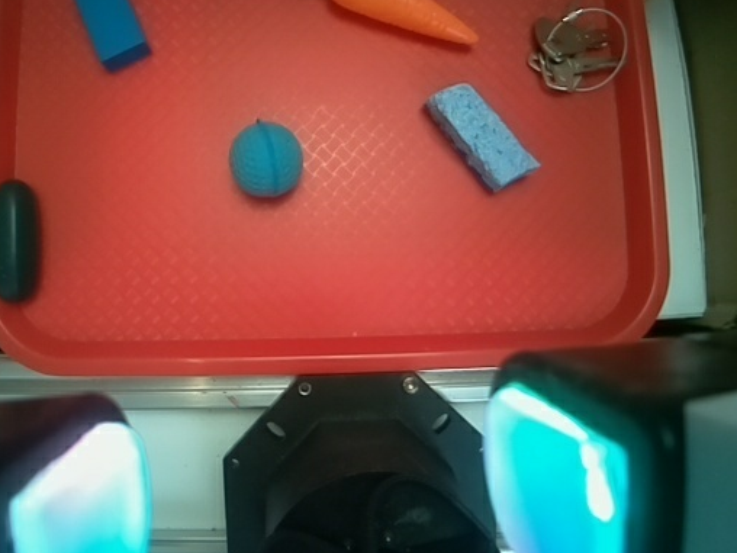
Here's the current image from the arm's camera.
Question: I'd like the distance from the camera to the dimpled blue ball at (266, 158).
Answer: approximately 0.246 meters

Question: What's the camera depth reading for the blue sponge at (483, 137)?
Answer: approximately 0.272 meters

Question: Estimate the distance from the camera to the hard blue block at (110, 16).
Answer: approximately 0.254 meters

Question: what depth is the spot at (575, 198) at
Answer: approximately 0.302 meters

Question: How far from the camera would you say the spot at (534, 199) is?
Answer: approximately 0.299 meters

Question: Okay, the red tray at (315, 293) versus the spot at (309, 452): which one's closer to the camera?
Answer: the spot at (309, 452)

